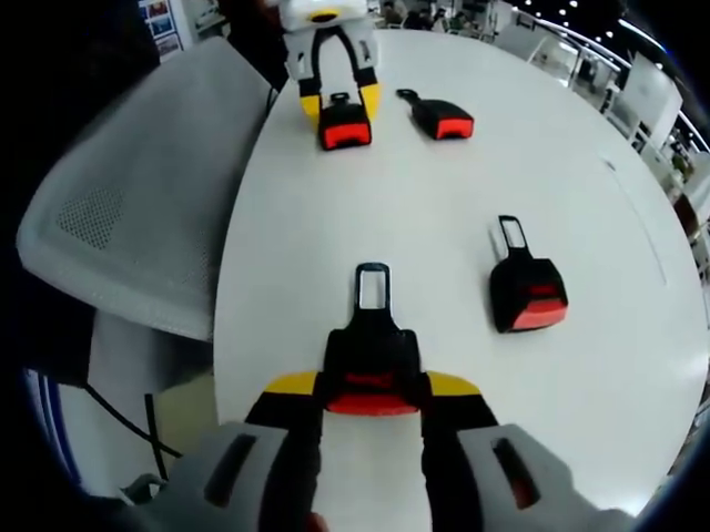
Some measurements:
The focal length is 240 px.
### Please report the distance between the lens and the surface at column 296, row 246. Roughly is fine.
17 cm

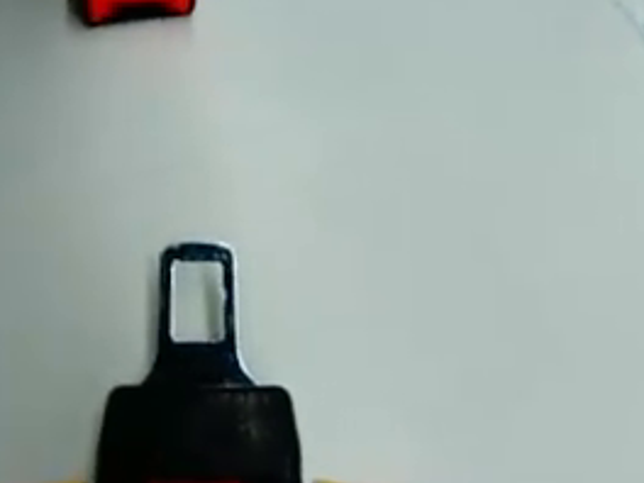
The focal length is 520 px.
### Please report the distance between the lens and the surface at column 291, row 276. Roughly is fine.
16 cm

